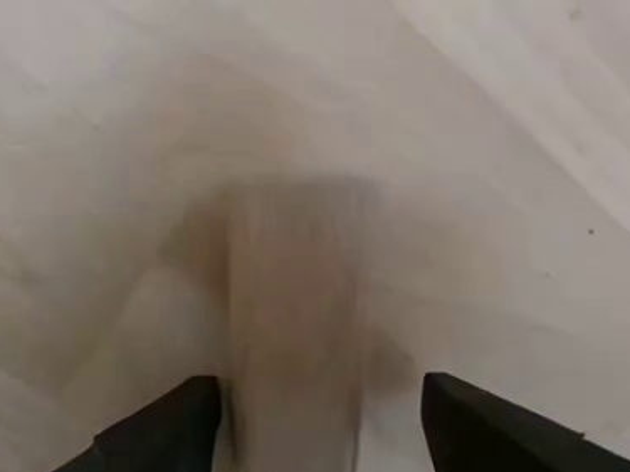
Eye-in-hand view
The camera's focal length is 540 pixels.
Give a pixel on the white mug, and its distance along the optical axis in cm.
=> not found
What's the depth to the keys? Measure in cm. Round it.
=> not in the image
